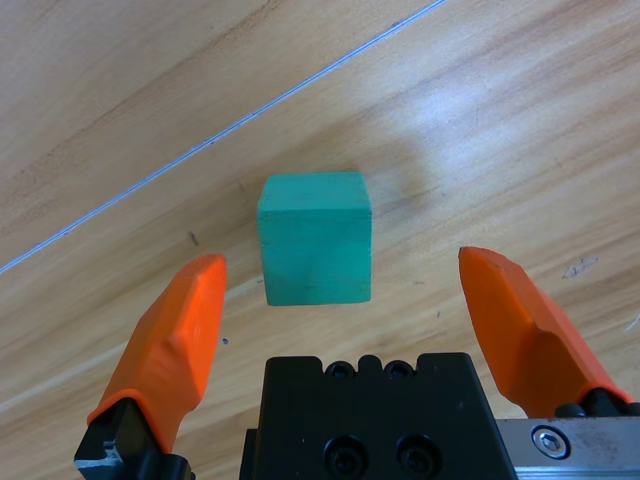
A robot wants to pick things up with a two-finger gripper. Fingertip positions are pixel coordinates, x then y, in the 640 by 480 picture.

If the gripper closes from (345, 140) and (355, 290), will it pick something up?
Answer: Yes

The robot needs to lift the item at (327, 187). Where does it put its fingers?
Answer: [[243, 226], [390, 222]]

